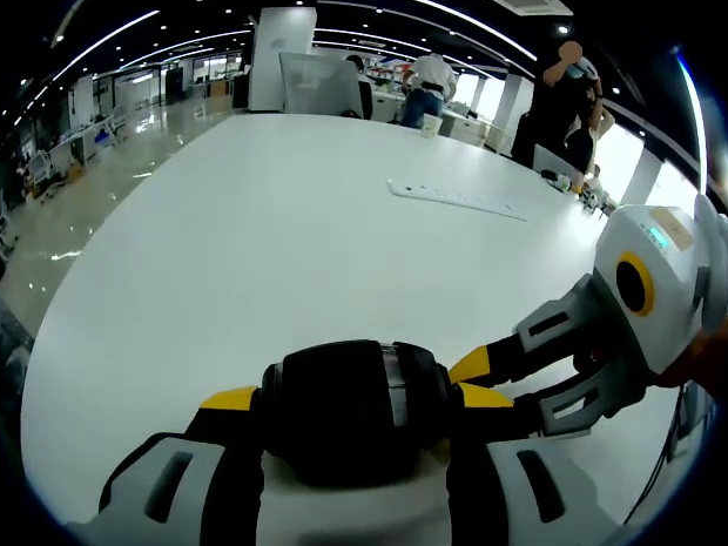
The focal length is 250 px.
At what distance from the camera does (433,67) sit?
1.872 m

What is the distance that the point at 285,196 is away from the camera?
316 mm

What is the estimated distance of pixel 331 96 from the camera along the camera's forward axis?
918 millimetres

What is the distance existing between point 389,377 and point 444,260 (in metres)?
0.221

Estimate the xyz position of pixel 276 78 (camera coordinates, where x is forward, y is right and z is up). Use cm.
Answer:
(331.0, -161.3, 361.5)

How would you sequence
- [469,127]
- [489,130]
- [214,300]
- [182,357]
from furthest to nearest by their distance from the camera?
[489,130]
[469,127]
[214,300]
[182,357]

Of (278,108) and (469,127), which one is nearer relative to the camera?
(469,127)

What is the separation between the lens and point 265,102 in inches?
143.03

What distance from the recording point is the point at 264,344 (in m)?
0.168

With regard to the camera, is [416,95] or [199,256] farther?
[416,95]

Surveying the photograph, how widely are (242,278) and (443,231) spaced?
25.3 cm

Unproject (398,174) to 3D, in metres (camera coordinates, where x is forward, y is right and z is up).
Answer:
(0.440, 0.066, 0.187)

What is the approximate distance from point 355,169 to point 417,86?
8.061 ft

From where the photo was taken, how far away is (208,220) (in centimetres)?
25.9

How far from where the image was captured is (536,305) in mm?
250

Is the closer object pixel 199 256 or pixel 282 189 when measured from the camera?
pixel 199 256

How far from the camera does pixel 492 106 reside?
14.267ft

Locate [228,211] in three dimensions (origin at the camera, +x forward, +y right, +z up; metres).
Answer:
(0.275, -0.173, 0.078)

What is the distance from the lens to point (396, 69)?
3997 millimetres

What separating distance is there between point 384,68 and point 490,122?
274.4 centimetres

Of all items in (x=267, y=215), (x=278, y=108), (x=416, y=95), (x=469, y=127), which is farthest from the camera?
(x=278, y=108)

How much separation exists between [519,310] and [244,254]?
0.303 m

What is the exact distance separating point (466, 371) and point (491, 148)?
6.043m
